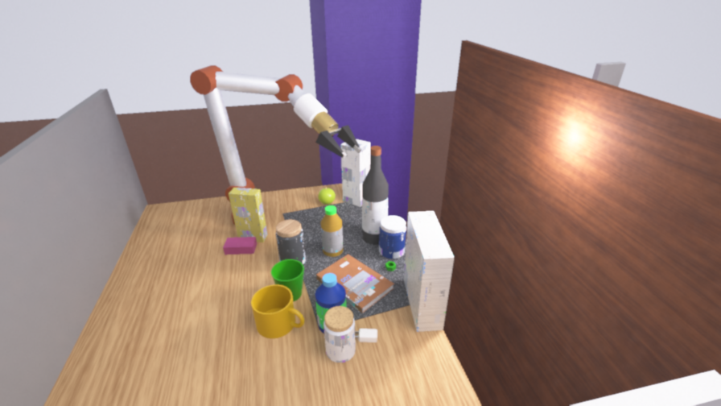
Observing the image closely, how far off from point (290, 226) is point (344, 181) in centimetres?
36.4

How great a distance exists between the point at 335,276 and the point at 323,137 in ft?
1.273

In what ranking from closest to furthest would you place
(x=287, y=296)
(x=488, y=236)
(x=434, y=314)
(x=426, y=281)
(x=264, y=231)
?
(x=426, y=281) → (x=434, y=314) → (x=287, y=296) → (x=264, y=231) → (x=488, y=236)

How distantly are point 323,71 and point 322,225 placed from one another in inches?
57.71

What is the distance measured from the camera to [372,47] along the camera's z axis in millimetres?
2041

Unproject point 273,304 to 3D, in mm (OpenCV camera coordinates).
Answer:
(-212, 250, 923)

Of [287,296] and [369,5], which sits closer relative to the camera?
[287,296]

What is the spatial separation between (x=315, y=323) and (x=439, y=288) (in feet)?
1.010

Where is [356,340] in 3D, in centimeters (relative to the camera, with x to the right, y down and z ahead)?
(-1.0, 31.0, 85.2)

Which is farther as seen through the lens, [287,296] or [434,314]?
[287,296]

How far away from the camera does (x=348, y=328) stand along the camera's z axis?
757 mm

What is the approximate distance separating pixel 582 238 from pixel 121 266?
1223 mm

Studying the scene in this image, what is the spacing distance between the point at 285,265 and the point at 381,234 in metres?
0.279

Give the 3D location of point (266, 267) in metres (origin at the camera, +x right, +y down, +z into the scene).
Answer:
(-0.266, 0.182, 1.069)

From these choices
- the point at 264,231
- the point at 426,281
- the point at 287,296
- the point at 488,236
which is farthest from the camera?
the point at 488,236

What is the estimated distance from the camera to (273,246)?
1.152 m

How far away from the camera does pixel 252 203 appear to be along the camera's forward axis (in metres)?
1.096

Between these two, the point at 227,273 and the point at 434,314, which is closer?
the point at 434,314

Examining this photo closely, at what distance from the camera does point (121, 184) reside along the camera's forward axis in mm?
1185

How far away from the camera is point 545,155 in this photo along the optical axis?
0.967 meters

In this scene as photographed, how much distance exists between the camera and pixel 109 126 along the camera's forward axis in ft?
3.772

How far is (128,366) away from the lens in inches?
31.42

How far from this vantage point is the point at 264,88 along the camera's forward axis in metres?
1.070
